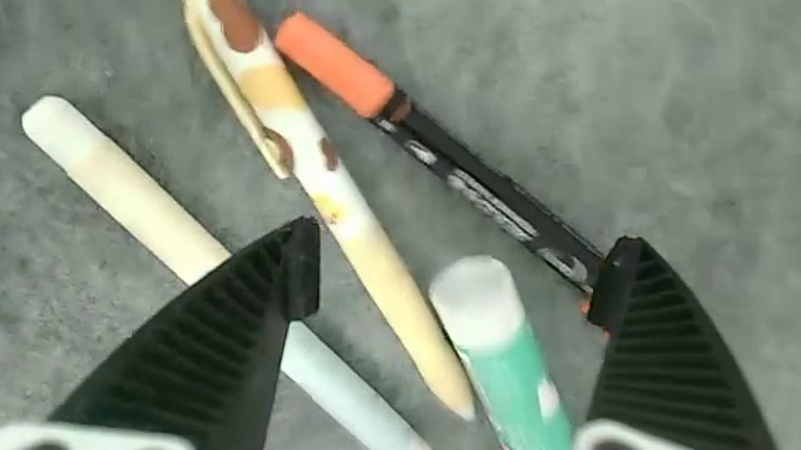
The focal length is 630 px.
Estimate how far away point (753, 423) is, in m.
0.08
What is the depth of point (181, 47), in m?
0.14
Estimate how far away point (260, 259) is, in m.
0.12
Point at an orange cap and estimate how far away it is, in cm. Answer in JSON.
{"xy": [337, 65], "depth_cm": 13.3}
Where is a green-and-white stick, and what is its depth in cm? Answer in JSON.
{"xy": [505, 362], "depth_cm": 15.1}
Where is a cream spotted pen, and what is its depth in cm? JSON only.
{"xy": [294, 151], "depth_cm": 13.7}
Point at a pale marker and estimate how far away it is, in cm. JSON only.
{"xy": [148, 198], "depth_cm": 14.4}
